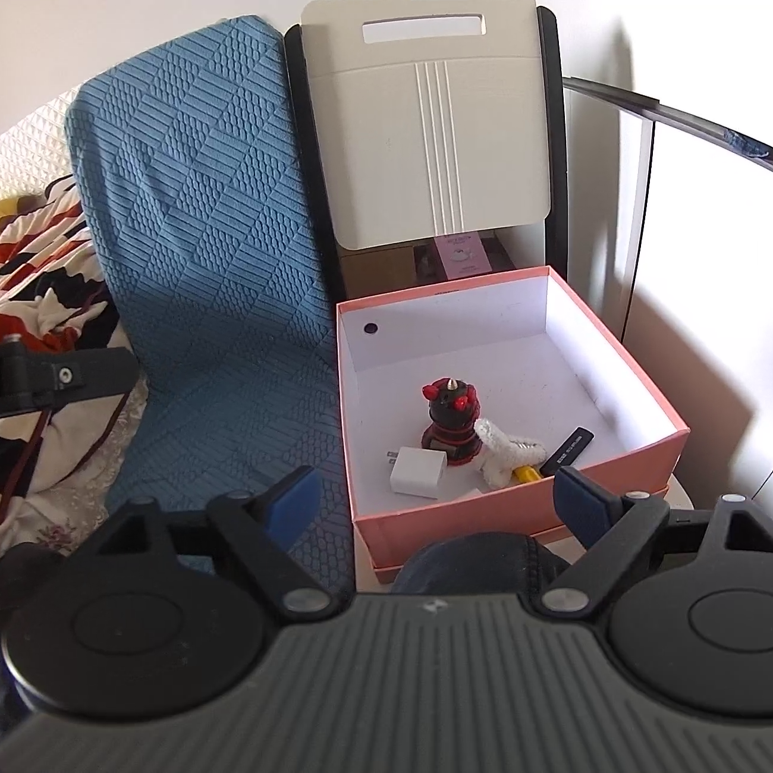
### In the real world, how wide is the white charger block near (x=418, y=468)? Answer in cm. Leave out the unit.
5.2

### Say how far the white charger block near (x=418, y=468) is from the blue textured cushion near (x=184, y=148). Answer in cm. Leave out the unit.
49.0

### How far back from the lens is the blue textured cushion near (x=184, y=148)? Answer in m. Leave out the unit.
0.440

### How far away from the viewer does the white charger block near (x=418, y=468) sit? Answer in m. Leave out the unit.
0.454

